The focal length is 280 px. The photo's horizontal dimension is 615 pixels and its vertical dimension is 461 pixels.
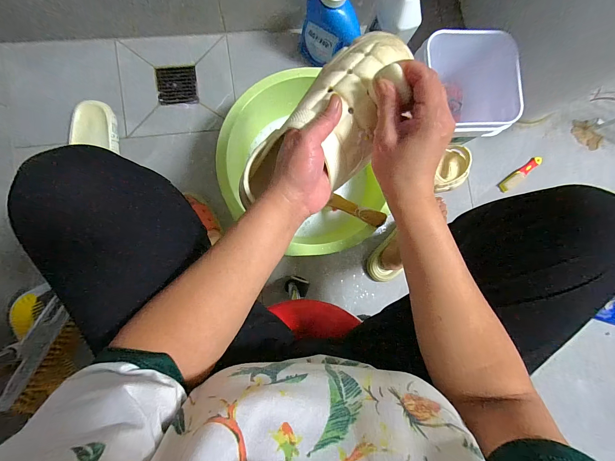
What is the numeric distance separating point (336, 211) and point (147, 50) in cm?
65.4

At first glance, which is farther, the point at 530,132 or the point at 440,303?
the point at 530,132

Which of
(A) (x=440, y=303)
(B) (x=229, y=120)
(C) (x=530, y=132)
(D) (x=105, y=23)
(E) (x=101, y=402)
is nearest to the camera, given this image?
(E) (x=101, y=402)

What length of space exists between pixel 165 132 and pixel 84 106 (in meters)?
0.17

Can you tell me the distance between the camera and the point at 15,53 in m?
0.64

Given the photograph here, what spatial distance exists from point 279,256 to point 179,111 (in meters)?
0.60

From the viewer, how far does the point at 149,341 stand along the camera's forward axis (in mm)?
235

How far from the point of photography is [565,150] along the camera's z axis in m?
0.82

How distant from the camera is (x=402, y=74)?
255 millimetres

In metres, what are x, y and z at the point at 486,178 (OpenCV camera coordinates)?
(0.497, -0.143, 0.776)

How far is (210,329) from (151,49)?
81.5cm

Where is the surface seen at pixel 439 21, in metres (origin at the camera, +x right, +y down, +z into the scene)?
(0.392, -0.619, 0.826)

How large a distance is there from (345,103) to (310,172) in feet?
0.28

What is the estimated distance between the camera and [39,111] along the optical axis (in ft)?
2.34

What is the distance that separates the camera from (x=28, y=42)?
647mm

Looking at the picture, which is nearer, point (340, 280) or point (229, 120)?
point (229, 120)

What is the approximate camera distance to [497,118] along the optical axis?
645 mm

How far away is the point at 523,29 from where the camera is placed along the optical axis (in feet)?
2.19

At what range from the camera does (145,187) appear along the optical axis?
1.095 feet

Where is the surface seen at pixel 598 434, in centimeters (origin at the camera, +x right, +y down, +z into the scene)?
(80.4, 56.4, 77.1)

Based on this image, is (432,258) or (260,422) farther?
(432,258)

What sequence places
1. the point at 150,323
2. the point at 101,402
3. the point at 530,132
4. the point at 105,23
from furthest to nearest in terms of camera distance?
the point at 530,132 → the point at 105,23 → the point at 150,323 → the point at 101,402

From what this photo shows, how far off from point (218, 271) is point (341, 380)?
148 millimetres
